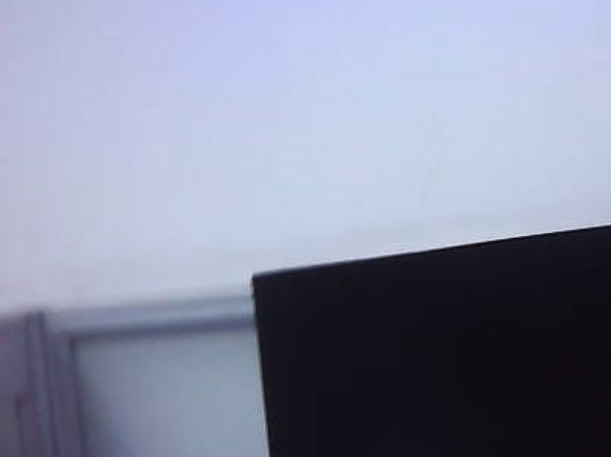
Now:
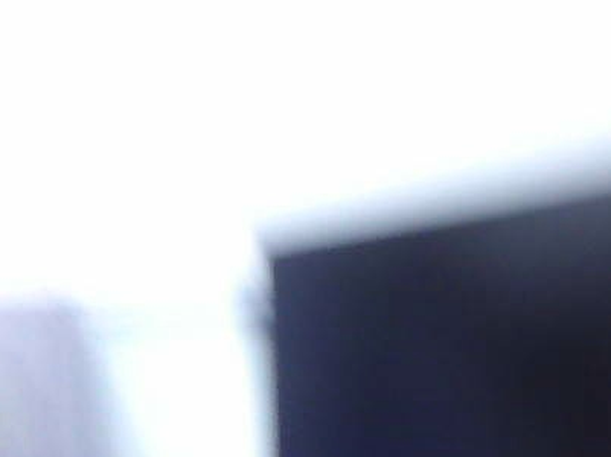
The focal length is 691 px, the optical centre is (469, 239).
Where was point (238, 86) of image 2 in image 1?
[228, 163]
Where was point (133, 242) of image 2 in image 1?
[128, 293]
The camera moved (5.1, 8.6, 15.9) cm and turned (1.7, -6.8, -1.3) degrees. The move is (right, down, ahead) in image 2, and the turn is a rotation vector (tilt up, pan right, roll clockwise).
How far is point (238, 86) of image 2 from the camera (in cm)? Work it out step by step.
In image 1: (228, 163)
Lens distortion: small
Corrected for the turn = (228, 163) rotated by (-1.7, 6.8, 1.3) degrees = (319, 182)
Shift in y = 182 - 86 = 96 px
Pixels from centre = 182 - 239 = -57 px
Depth = (focal length * move down - pixels from centre * move ahead) / shift = (691 * 8.6 - (-57) * 15.9) / 96 = (5942.6 - (-906.3)) / 96 = 6848.9 / 96 = 71.3 cm
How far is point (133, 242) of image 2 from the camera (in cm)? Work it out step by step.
In image 1: (128, 293)
Lens distortion: small
Corrected for the turn = (128, 293) rotated by (-1.7, 6.8, 1.3) degrees = (223, 304)
Shift in x = 223 - 133 = 90 px
Pixels from centre = 223 - 469 = -246 px
Depth = (focal length * move right - pixels from centre * move ahead) / shift = (691 * 5.1 - (-246) * 15.9) / 90 = (3524.1 - (-3911.4)) / 90 = 7435.5 / 90 = 82.6 cm
